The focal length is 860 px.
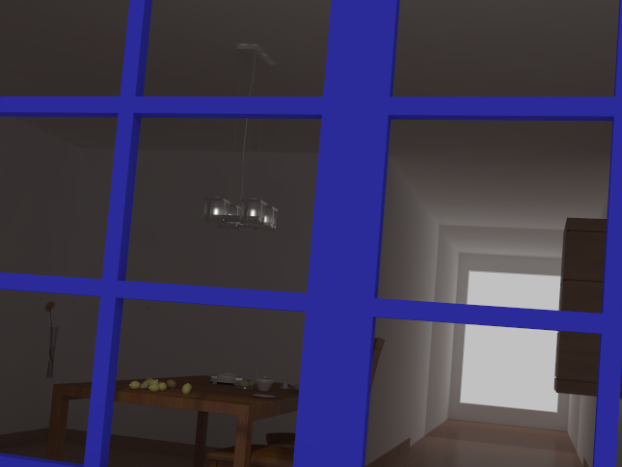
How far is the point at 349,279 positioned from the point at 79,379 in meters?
6.15

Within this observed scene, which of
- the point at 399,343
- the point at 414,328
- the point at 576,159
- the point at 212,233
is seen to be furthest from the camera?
the point at 414,328

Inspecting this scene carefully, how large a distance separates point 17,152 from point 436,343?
19.6ft

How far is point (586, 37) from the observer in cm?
399

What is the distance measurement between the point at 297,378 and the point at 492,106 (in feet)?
17.8

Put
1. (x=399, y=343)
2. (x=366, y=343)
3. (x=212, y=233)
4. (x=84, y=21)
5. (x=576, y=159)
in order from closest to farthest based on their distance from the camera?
(x=366, y=343) < (x=84, y=21) < (x=576, y=159) < (x=212, y=233) < (x=399, y=343)

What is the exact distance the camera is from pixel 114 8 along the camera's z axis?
406 centimetres

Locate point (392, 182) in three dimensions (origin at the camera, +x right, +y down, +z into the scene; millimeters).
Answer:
(647, -403, 6907)

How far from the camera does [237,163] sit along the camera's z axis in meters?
7.02

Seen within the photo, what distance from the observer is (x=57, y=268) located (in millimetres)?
7093

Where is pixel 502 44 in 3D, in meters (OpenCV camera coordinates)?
(0.92, -0.90, 4.17)

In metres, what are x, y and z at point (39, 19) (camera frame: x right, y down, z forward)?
(-1.36, -1.07, 4.29)

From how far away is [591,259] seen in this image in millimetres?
5876

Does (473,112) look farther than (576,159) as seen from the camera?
No

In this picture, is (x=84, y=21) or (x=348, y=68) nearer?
(x=348, y=68)

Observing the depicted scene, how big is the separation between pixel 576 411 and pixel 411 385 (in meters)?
2.80

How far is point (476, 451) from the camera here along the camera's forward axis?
8.90m

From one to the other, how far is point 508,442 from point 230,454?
7.03 meters

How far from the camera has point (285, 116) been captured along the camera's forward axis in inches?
59.1

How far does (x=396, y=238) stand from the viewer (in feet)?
23.9

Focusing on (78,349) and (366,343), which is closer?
(366,343)

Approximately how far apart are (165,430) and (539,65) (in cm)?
418

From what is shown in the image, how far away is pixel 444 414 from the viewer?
1214 cm
